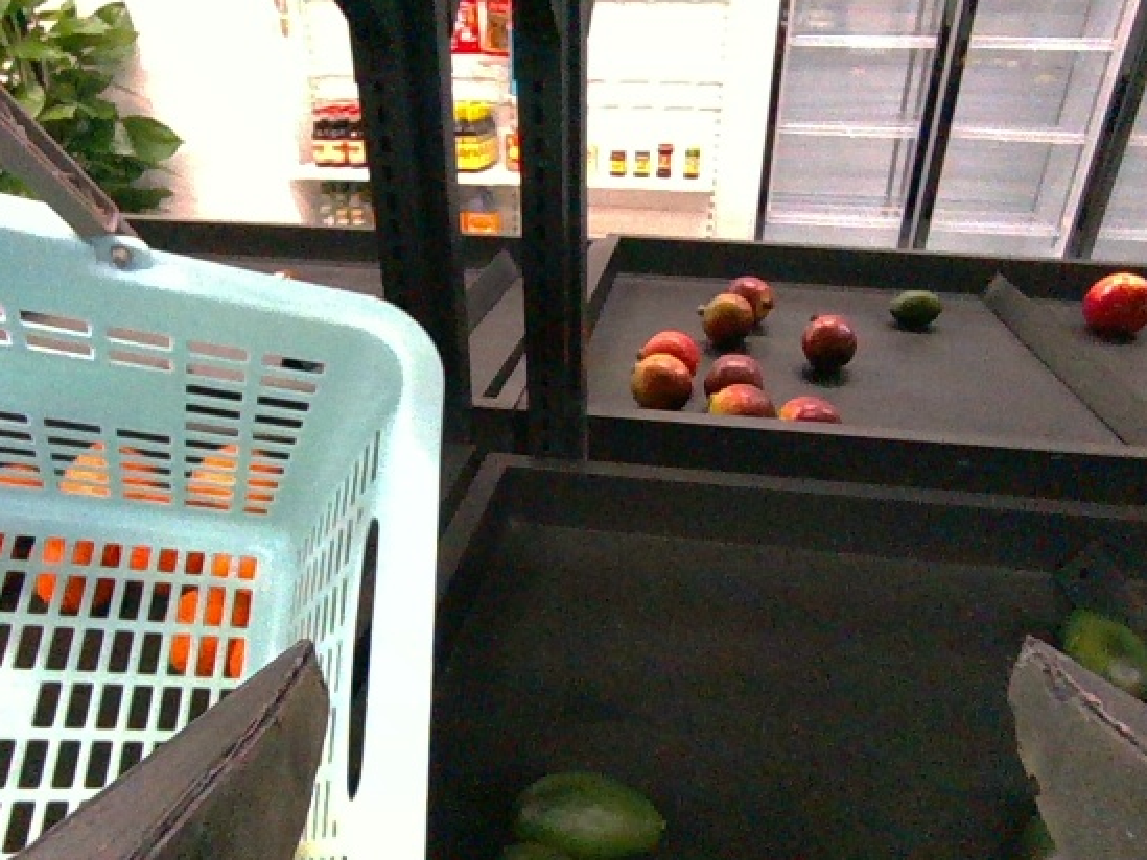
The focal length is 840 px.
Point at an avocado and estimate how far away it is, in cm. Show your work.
Pixel: (588, 815)
Edge pixels: (524, 792), (656, 843)
Apparent size = √((656 - 524)² + (843 - 792)²) = 142 px
Real size ≈ 9.2 cm
Distance = focal length · real size / apparent size = 840 · 9.2 / 142 = 54.4 cm
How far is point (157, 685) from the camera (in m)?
0.398
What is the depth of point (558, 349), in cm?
80.7
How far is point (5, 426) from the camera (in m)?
0.358
